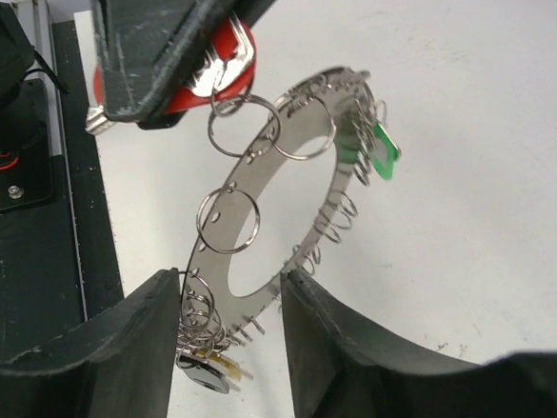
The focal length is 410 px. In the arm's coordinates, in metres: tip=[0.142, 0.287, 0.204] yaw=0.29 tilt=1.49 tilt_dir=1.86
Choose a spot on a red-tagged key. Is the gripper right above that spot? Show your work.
Red-tagged key: at (210, 76)
Spot straight below the gripper: (230, 277)
Offset right in the picture ~ -0.002 m
Offset up in the picture ~ 0.024 m
Picture right, in the arm's axes = (cos(yaw), sin(yaw)) = (cos(0.29), sin(0.29)) = (0.958, 0.286)
Picture up, in the arm's axes = (-sin(yaw), cos(yaw)) = (-0.286, 0.958)
Move = offset right * picture right + offset up * picture up = -0.002 * (0.958, 0.286) + 0.024 * (-0.286, 0.958) = (-0.009, 0.022) m
New position = tip + move = (0.142, 0.287) + (-0.009, 0.022) = (0.133, 0.309) m
Length of the move = sqrt((-0.009)**2 + 0.022**2) = 0.024 m
Lined up (within 0.02 m)? 0.024 >= 0.02, so no
